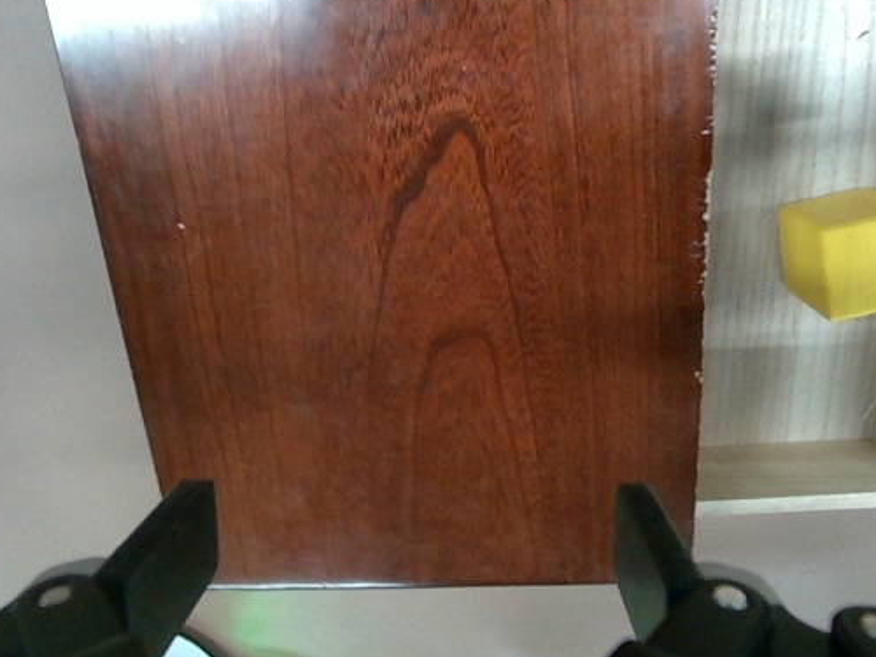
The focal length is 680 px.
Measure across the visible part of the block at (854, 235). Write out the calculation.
True size ≈ 6.4 cm
Edges: (850, 190), (861, 314)
Size in the image = √((861 − 850)² + (314 − 190)²) = 124 px
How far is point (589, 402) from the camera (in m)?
0.301
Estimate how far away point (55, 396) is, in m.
0.565
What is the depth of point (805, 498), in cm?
36.3
